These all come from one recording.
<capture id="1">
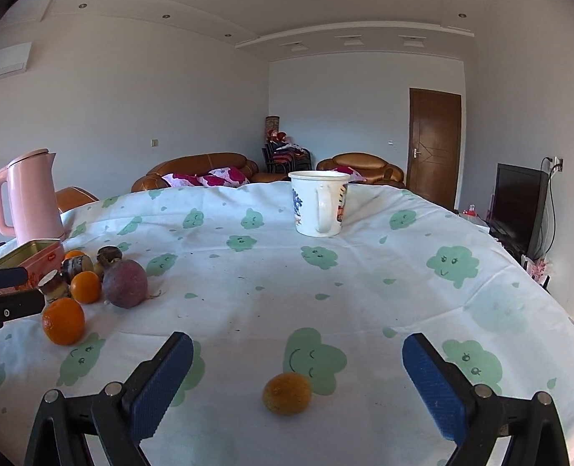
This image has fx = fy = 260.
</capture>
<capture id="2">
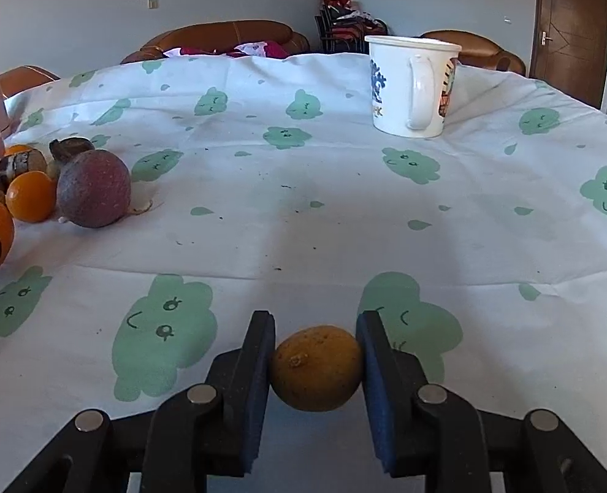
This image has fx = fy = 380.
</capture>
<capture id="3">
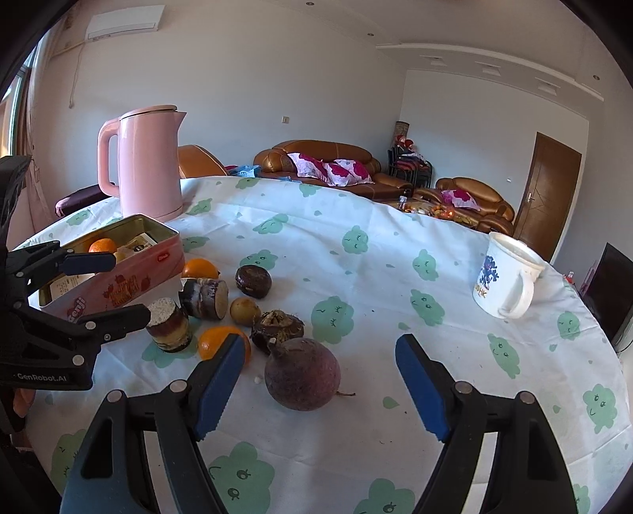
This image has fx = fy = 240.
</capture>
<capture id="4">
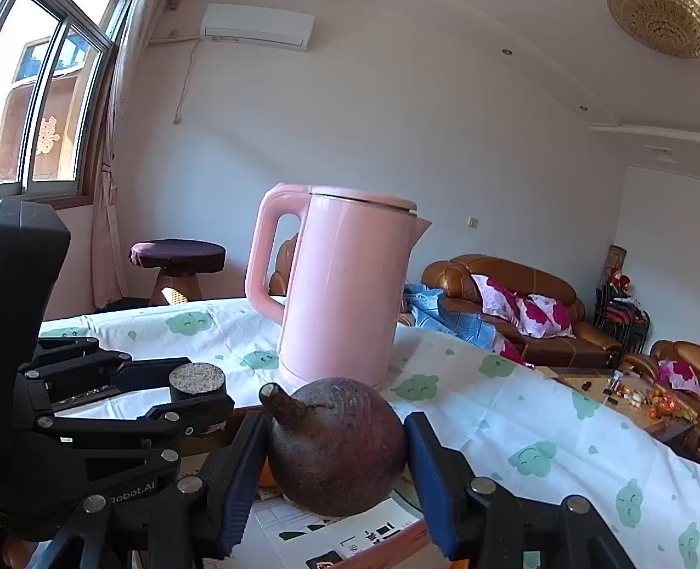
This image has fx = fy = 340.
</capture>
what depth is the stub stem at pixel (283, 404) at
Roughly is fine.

9 cm.

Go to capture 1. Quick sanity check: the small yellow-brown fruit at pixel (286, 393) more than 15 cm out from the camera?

No.

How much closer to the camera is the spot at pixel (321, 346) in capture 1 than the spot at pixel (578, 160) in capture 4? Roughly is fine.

288 cm.

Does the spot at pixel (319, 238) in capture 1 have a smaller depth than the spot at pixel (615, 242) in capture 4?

Yes.

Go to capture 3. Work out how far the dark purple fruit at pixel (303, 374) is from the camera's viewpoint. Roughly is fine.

13 cm.

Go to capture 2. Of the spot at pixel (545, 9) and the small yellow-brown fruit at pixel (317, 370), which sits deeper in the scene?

The spot at pixel (545, 9).

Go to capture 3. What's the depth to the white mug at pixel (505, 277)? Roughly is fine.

24 cm.

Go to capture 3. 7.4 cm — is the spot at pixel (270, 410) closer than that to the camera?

No.

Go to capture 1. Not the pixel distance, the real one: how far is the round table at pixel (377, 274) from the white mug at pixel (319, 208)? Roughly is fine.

12 cm.

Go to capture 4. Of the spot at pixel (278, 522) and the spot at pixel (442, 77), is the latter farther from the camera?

Yes.

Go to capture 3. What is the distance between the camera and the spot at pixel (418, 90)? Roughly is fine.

331 cm.

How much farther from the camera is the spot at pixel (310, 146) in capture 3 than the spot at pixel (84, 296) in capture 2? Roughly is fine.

254 cm.

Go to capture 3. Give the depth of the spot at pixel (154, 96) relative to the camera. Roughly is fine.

144 cm.

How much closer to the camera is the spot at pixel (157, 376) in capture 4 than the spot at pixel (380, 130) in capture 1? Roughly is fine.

365 cm.

